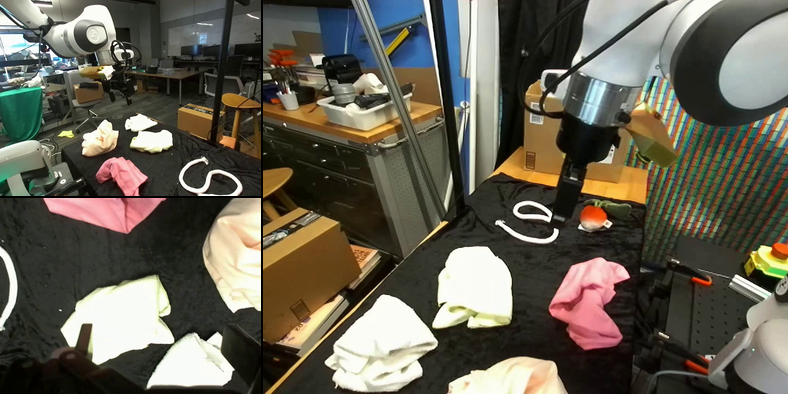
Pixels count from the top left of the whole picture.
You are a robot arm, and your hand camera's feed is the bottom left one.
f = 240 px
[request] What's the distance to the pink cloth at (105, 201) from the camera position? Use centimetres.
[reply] 34.4
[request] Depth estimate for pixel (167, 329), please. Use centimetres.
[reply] 50.9
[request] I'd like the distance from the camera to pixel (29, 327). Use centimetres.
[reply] 51.1
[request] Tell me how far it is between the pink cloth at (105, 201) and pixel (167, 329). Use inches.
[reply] 11.3
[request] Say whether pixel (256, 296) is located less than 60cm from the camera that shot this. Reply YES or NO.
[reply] YES
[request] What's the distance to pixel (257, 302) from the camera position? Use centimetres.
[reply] 40.4
